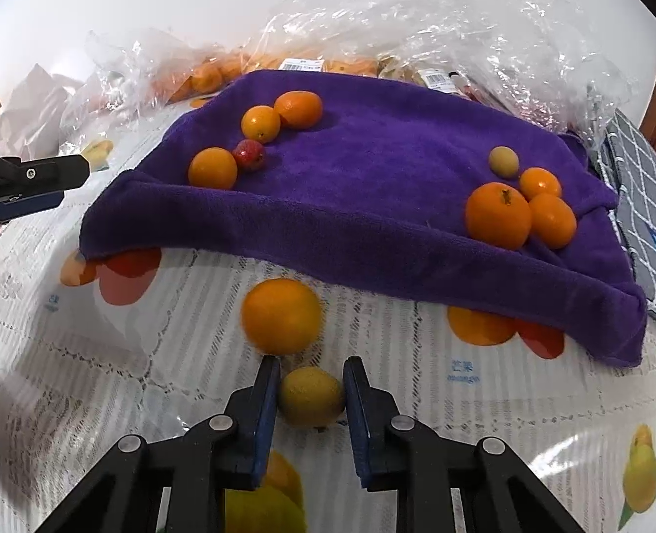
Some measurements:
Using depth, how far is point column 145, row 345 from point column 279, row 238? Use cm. The distance is about 8.7 centimetres.
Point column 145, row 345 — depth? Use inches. Somewhere near 5.0 inches.
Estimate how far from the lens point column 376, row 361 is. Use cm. Estimated at 13.1 centimetres.
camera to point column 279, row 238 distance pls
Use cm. Roughly 14.6 centimetres from the viewpoint.
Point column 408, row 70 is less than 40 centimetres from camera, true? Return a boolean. True
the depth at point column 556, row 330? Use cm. The camera is 13.9 centimetres from point column 556, row 330.
